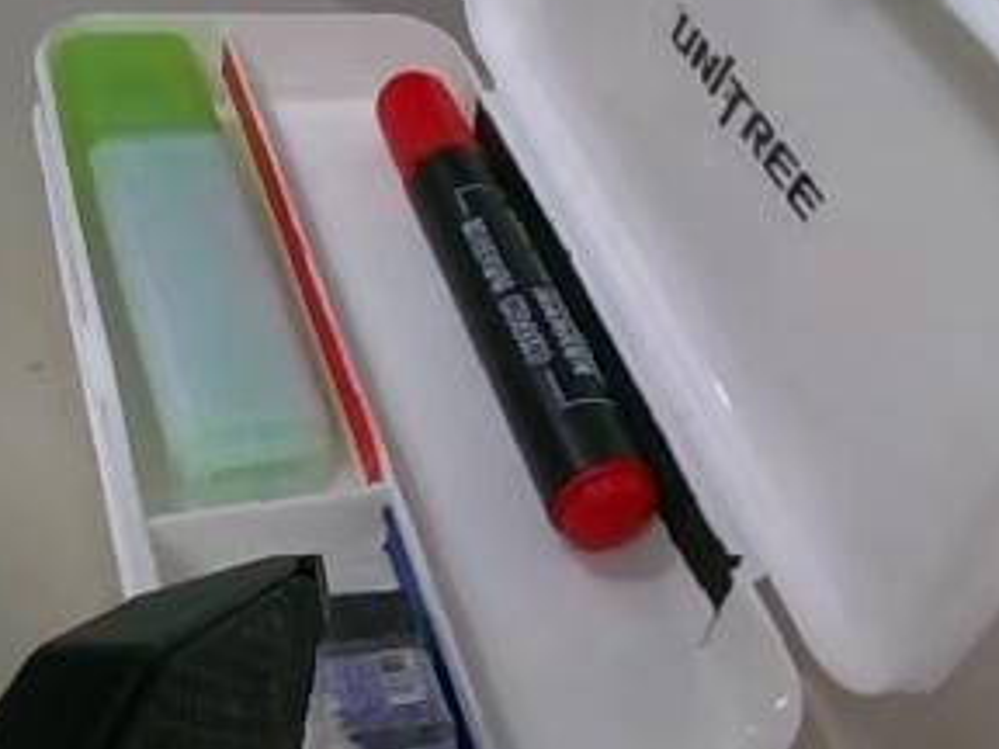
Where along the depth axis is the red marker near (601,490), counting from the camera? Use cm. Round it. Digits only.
22
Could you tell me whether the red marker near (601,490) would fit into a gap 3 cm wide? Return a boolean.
true
